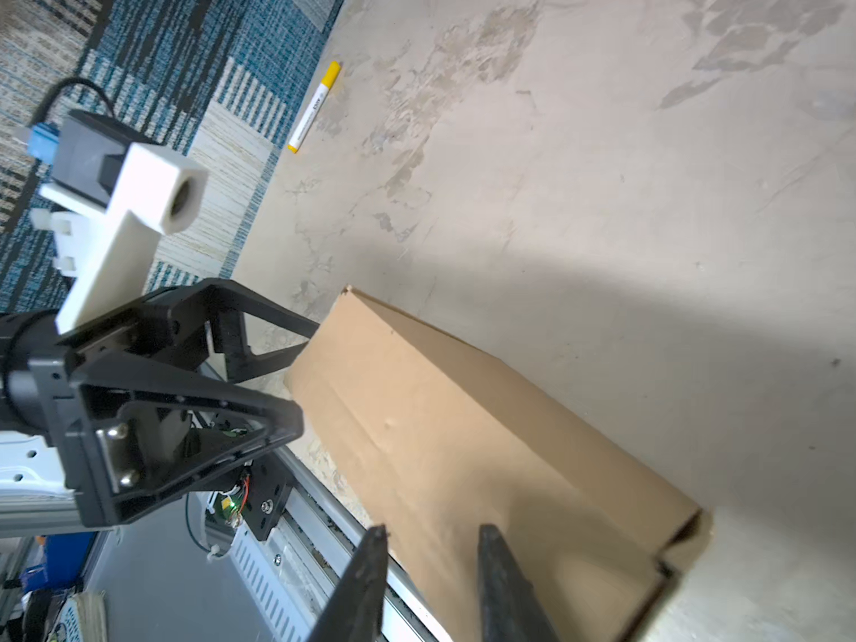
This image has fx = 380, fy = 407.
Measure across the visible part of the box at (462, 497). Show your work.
True size ≈ 15.4 cm
Opposite edges: (289, 371), (642, 628)
Size in pixels = sqrt((642 - 289)^2 + (628 - 371)^2) = 437 px
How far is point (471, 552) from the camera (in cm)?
10.5
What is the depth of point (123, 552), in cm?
58.9
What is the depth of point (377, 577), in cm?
7.8
